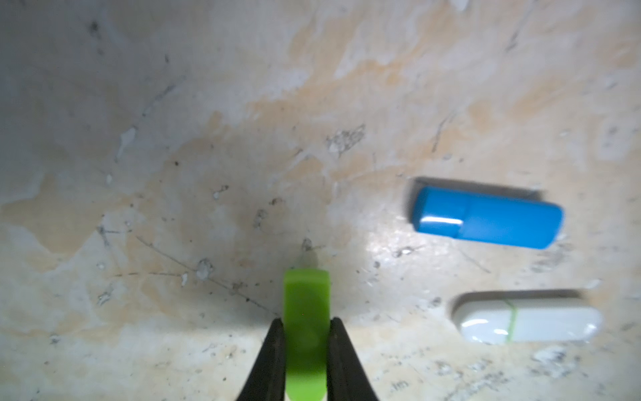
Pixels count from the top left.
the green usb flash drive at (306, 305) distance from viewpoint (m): 0.078
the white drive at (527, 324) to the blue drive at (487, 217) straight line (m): 0.054
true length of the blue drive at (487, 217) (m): 0.053
